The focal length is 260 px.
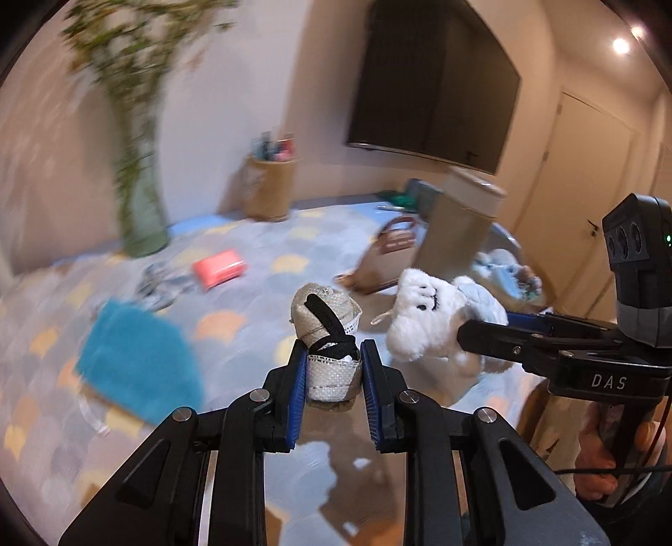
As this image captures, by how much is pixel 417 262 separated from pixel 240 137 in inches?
14.90

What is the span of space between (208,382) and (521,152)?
6.598ft

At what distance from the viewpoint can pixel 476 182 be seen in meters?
0.207

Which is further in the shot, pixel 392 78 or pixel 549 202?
pixel 549 202

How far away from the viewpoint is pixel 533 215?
1918 mm

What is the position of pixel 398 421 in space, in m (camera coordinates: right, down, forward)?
(0.021, 0.044, 0.071)

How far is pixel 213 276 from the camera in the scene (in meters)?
0.299

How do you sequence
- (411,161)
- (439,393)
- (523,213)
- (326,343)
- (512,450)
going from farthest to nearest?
(523,213), (411,161), (439,393), (326,343), (512,450)

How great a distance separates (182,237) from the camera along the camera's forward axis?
38.0 cm

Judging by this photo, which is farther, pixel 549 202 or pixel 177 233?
pixel 549 202

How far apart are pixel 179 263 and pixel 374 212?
0.444 m

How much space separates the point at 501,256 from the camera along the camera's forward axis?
450mm

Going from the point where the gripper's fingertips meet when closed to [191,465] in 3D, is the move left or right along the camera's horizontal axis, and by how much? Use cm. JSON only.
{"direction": "left", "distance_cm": 3.9}

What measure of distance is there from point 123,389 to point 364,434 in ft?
0.715

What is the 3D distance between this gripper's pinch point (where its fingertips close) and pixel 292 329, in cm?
16.0

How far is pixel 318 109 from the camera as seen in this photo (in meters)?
0.456

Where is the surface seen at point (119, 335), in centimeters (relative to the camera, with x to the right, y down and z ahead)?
(-18.9, 4.8, 16.8)

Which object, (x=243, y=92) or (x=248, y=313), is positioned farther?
(x=243, y=92)

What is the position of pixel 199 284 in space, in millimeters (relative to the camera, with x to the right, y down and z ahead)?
(-172, 5, 301)

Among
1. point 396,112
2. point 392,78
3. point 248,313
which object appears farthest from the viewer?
point 396,112

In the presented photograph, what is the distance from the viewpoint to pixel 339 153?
566 millimetres

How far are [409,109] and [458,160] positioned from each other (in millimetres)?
347

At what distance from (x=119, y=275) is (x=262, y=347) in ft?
0.808

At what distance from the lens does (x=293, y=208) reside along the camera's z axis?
0.538 meters

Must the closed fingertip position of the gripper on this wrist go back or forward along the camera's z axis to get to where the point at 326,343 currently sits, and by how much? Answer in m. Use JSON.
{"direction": "back", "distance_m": 0.025}

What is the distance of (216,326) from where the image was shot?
0.263 metres

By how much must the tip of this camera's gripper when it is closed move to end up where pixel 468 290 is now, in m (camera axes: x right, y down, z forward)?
(0.088, -0.029, 0.020)
